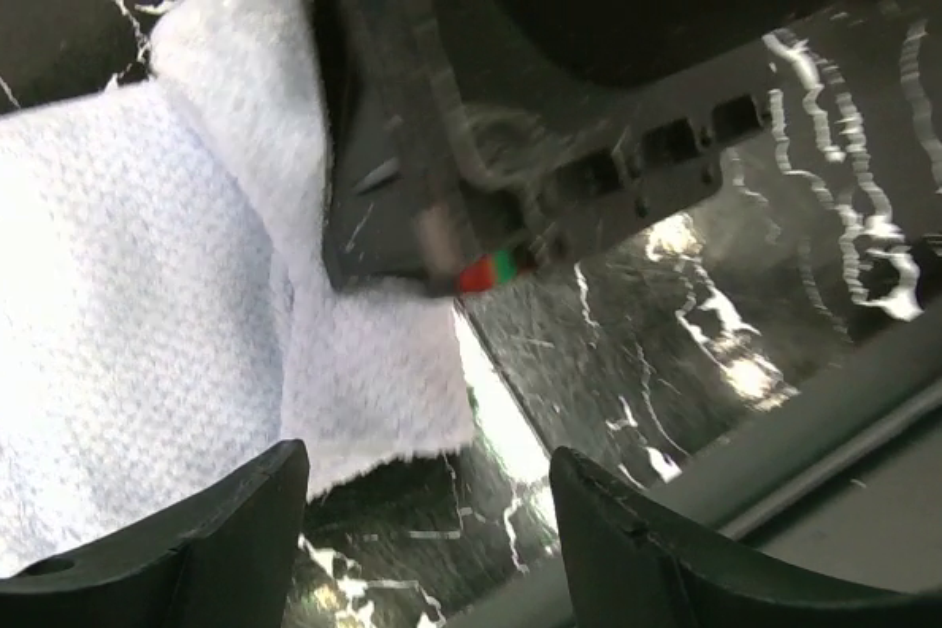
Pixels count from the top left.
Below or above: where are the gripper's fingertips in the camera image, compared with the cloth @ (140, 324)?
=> below
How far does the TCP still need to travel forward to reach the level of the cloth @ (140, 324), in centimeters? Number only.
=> 4
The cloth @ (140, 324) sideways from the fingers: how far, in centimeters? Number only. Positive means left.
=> 8
